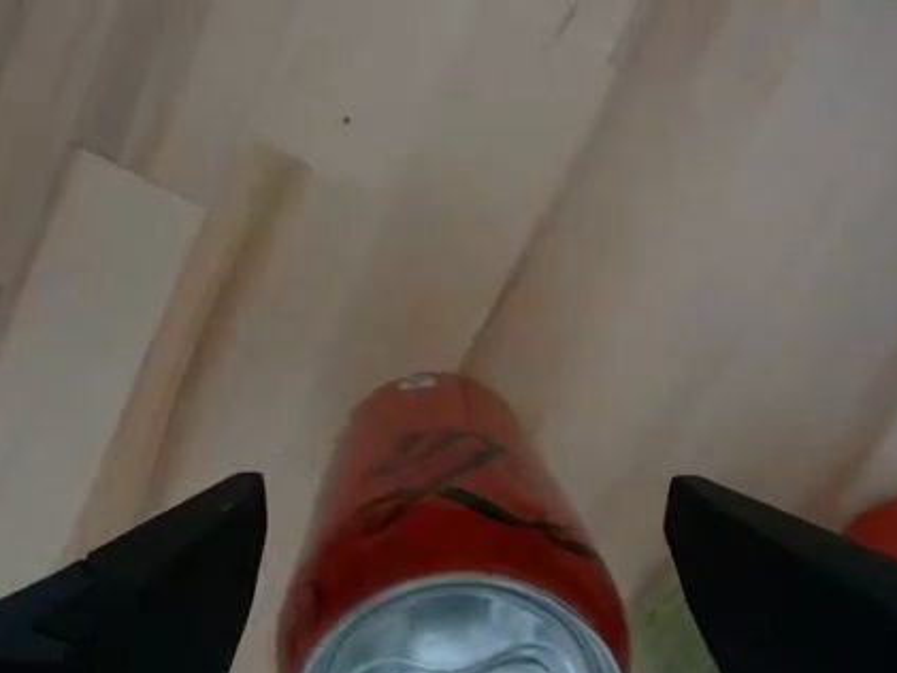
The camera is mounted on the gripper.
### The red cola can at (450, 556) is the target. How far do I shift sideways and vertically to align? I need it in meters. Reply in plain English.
0.004 m left and 0.004 m down.

